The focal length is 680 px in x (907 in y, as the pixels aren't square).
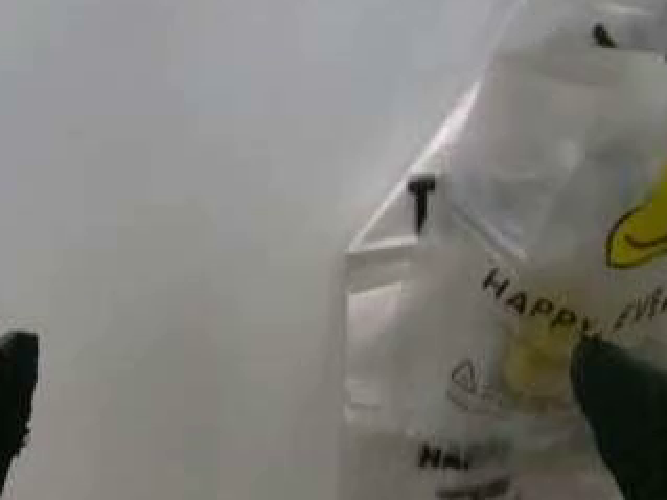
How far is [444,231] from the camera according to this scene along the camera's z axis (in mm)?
477

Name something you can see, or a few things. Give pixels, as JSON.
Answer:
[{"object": "bag", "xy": [586, 247]}]

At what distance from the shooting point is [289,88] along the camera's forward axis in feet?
1.57

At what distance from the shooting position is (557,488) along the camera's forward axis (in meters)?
0.56

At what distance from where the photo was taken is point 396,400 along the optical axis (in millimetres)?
488

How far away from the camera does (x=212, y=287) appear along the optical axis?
49.1 cm

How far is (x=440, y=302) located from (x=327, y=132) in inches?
4.66

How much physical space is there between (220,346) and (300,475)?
10.3 cm

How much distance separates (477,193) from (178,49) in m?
0.21

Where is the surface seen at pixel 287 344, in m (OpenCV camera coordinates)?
(-0.035, 0.053, 0.509)

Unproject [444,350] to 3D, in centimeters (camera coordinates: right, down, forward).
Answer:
(7.7, 5.4, 48.6)

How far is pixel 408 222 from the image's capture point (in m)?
0.48

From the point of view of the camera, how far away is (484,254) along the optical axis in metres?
0.48

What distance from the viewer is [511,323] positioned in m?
0.49

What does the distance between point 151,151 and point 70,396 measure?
0.497 ft
